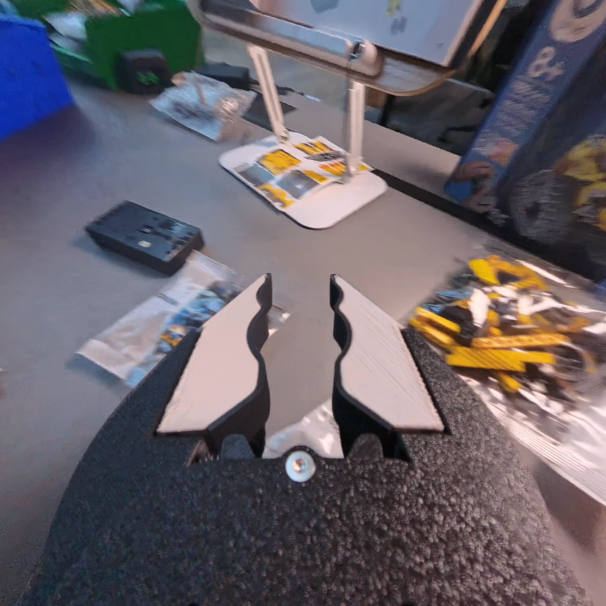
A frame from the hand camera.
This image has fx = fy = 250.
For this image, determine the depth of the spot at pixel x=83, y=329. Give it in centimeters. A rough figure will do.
23 centimeters
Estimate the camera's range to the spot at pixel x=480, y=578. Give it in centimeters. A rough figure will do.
4 centimeters
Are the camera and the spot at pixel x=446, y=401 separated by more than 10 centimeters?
No
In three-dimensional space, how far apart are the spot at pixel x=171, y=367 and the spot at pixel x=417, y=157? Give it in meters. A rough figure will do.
0.52 meters
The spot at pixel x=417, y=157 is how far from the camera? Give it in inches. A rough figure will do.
17 inches
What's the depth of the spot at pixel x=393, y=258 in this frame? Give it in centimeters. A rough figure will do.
31 centimeters
